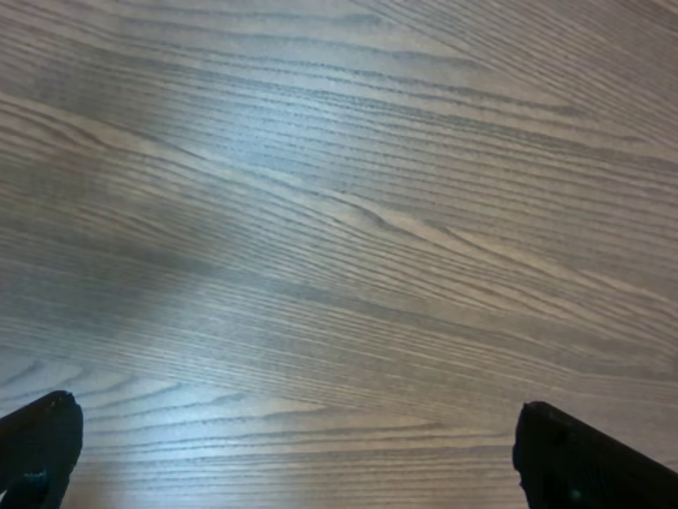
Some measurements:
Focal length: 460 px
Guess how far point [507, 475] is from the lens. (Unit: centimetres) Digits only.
45.3
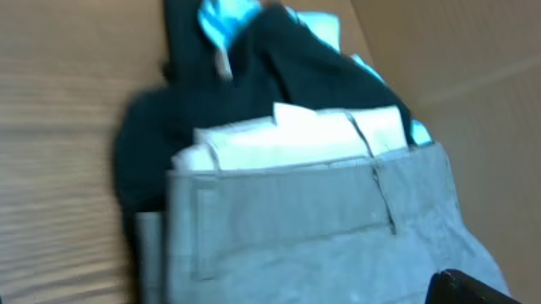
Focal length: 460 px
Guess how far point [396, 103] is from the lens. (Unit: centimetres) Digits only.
39.8
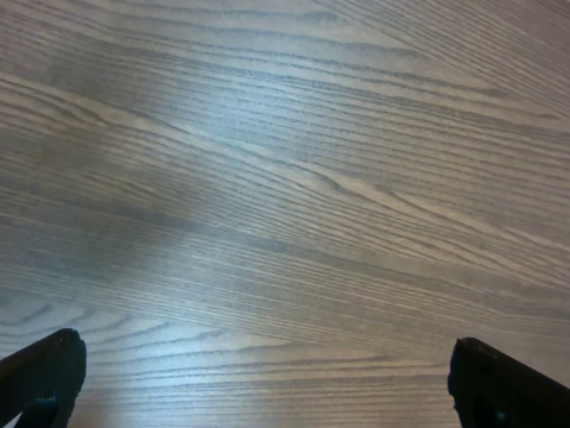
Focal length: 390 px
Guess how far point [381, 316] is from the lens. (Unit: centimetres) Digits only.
39.2
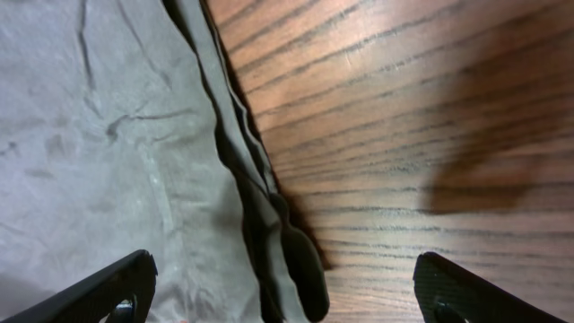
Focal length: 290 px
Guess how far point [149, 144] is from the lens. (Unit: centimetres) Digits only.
14.8
